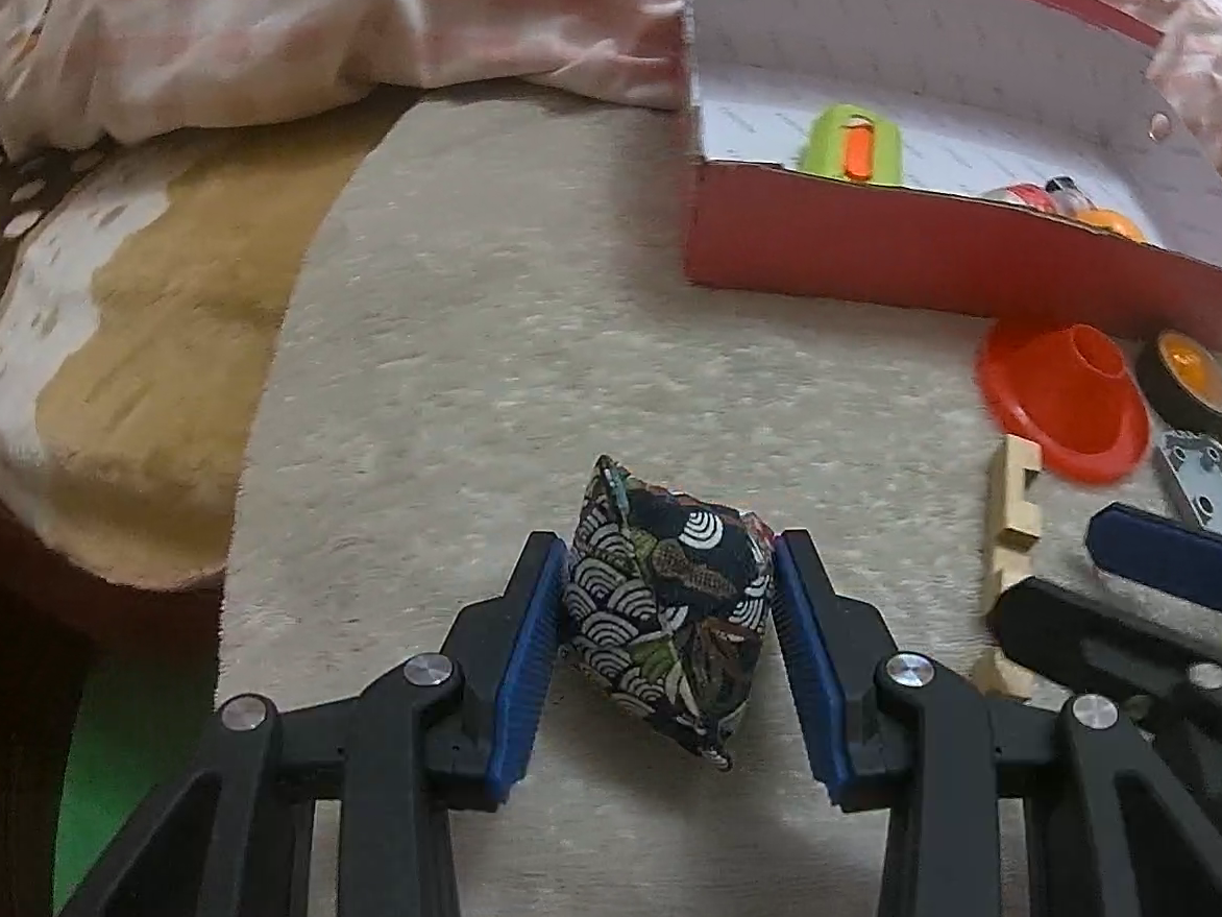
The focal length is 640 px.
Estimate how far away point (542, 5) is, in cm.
26.4
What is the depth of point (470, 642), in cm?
8.6
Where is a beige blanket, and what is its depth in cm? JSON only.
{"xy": [496, 330], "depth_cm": 18.1}
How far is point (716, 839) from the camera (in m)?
0.100
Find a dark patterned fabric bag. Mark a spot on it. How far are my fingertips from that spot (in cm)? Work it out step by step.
Where the fingertips would meet: at (664, 548), depth ≈ 13.1 cm
Dark patterned fabric bag: at (668, 621), depth ≈ 9.3 cm
Forward = object depth − fingertip depth = 9.3 − 13.1 = -3.8 cm
Right of the fingertips ≈ 0.1 cm
Down from the fingertips ≈ 0.2 cm
Distance = √(forward² + right² + down²) = √((-3.8)² + 0.1² + 0.2²) = 3.8 cm
